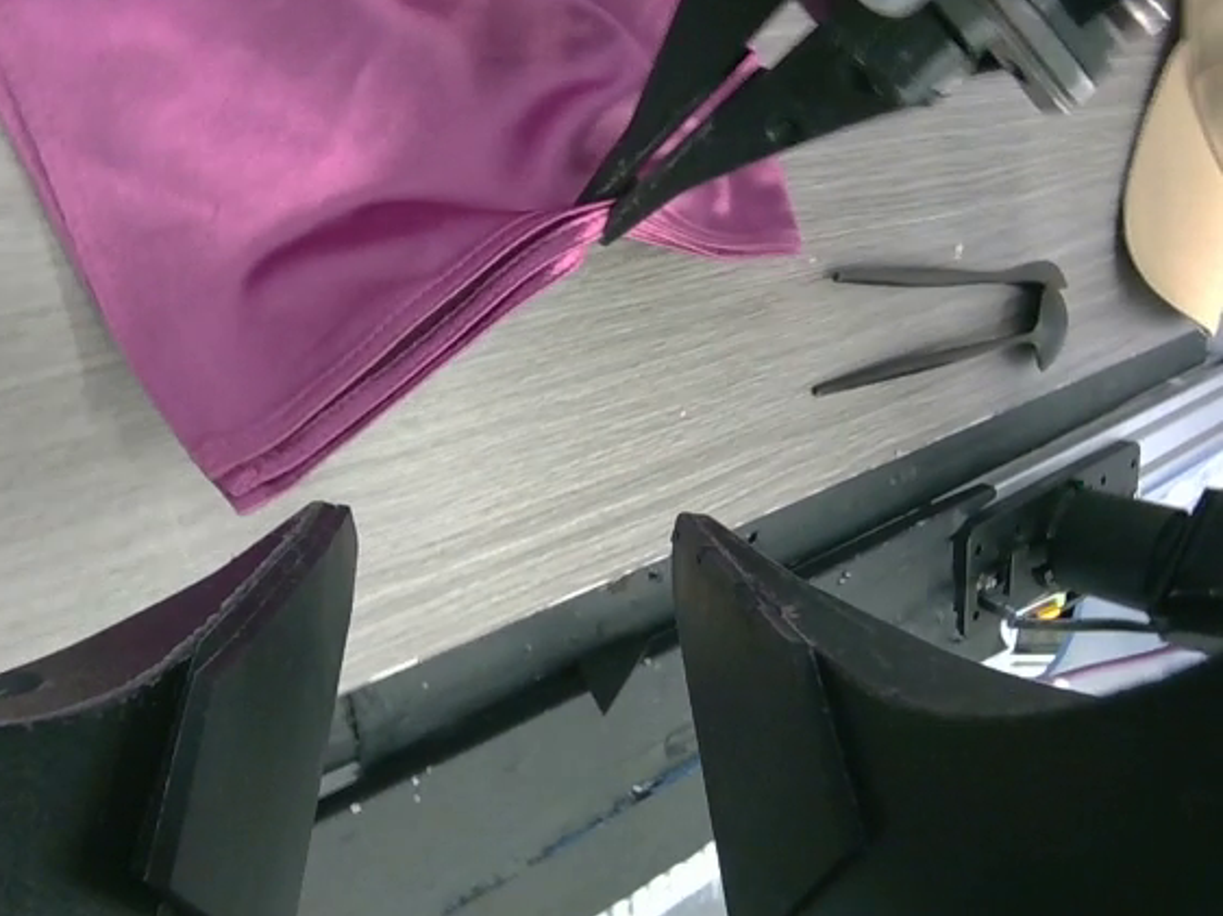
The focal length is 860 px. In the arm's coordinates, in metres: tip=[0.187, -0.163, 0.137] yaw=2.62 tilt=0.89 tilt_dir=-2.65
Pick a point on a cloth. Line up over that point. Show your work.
Cloth: pixel (312, 118)
Spot straight below the gripper: (308, 432)
Error right in the image ~ 0.009 m
Error up in the image ~ 0.086 m
Image right, in the arm's axes = (cos(yaw), sin(yaw)) = (cos(2.62), sin(2.62)) = (-0.867, 0.498)
Image up, in the arm's axes = (-sin(yaw), cos(yaw)) = (-0.498, -0.867)
Move = error right * image right + error up * image up = 0.009 * (-0.867, 0.498) + 0.086 * (-0.498, -0.867) = (-0.051, -0.070) m
New position = tip + move = (0.187, -0.163) + (-0.051, -0.070) = (0.136, -0.233) m
Length of the move = sqrt((-0.051)**2 + (-0.070)**2) = 0.087 m
Lined up before moving (within 0.02 m)? 0.087 >= 0.02, so no
